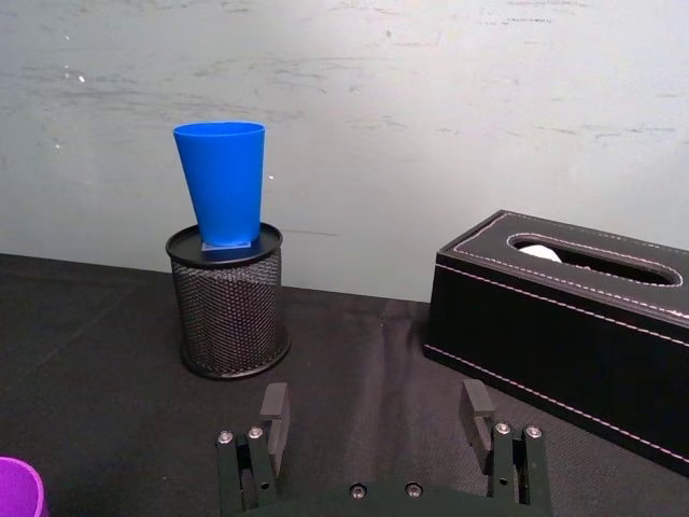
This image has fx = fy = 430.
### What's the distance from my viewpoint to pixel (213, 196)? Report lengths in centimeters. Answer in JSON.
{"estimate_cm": 28.9}

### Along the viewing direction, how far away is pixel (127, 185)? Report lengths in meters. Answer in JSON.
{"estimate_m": 0.755}

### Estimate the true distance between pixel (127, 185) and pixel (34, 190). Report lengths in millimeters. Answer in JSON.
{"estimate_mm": 214}

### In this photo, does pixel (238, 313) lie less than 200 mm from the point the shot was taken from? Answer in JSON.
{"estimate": false}

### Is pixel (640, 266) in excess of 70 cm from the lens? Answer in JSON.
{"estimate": false}

